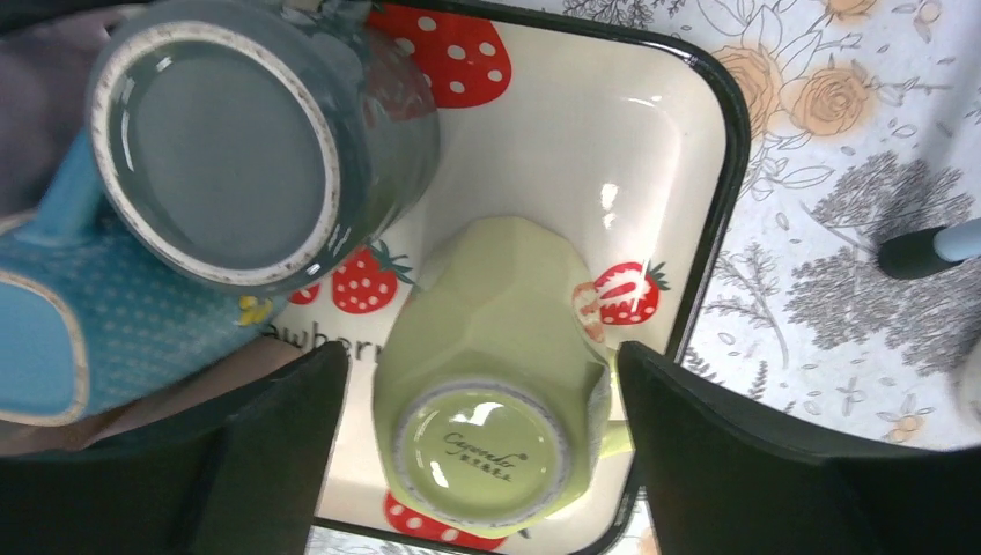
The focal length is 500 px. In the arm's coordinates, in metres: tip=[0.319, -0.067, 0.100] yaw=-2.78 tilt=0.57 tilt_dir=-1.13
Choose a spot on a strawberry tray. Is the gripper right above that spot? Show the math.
Strawberry tray: pixel (594, 120)
Going straight down, the gripper lands at: (485, 345)
Gap right in the picture ≈ 0.040 m
Gap up in the picture ≈ 0.065 m
Picture right, in the arm's axes = (cos(yaw), sin(yaw)) = (cos(-2.78), sin(-2.78)) = (-0.935, -0.354)
Picture up, in the arm's axes = (-sin(yaw), cos(yaw)) = (0.354, -0.935)
Move = gap right * picture right + gap up * picture up = 0.040 * (-0.935, -0.354) + 0.065 * (0.354, -0.935) = (-0.014, -0.075) m
New position = tip + move = (0.319, -0.067) + (-0.014, -0.075) = (0.305, -0.142) m
Distance to move = sqrt((-0.014)^2 + (-0.075)^2) = 0.076 m
Lined up (within 0.02 m)? 0.076 >= 0.02, so no
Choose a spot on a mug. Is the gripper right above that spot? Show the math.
Mug: pixel (113, 328)
Going straight down, the gripper lands at: (485, 345)
Gap right in the picture ≈ -0.111 m
Gap up in the picture ≈ 0.006 m
Picture right, in the arm's axes = (cos(yaw), sin(yaw)) = (cos(-2.78), sin(-2.78)) = (-0.935, -0.354)
Picture up, in the arm's axes = (-sin(yaw), cos(yaw)) = (0.354, -0.935)
Move = gap right * picture right + gap up * picture up = -0.111 * (-0.935, -0.354) + 0.006 * (0.354, -0.935) = (0.106, 0.034) m
New position = tip + move = (0.319, -0.067) + (0.106, 0.034) = (0.425, -0.033) m
Distance to move = sqrt(0.106^2 + 0.034^2) = 0.111 m
Lined up (within 0.02 m)? 0.111 >= 0.02, so no
